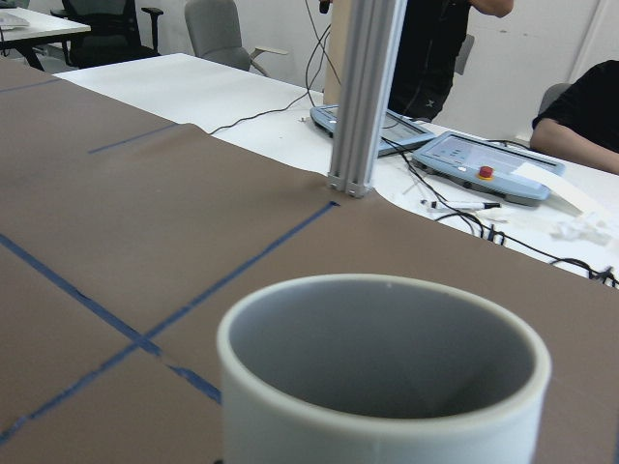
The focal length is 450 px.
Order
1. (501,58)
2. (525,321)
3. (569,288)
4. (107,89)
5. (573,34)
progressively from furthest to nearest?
(501,58) → (573,34) → (107,89) → (569,288) → (525,321)

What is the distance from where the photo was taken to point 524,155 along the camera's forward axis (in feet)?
3.471

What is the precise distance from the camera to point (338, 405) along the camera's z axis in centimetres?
14.8

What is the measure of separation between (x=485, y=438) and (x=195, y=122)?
1172 mm

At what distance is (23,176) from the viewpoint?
0.666m

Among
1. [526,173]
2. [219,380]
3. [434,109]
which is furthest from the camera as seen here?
[434,109]

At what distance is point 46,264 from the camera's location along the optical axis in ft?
1.659

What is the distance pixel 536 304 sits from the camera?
51.1 centimetres

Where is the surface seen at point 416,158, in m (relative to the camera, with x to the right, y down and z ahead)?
(0.239, -0.164, 1.013)

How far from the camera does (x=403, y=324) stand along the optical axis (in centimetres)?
14.3

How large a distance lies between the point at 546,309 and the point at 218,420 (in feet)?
1.233

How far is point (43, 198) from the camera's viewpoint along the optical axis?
619 millimetres

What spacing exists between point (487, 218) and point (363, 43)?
17.86 inches

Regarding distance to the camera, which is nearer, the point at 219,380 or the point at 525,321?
the point at 219,380

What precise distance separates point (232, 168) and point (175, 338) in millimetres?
370

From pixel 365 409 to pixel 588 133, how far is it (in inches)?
55.88

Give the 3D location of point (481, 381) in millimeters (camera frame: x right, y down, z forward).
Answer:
(49, 44, 129)

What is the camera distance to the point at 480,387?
0.424 ft

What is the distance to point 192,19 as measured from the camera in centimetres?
205.6

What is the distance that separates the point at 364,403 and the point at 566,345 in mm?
403

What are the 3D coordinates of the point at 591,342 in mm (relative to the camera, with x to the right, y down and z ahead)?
(294, 117, 466)

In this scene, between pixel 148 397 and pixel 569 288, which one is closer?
pixel 148 397

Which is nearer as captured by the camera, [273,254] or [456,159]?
[273,254]
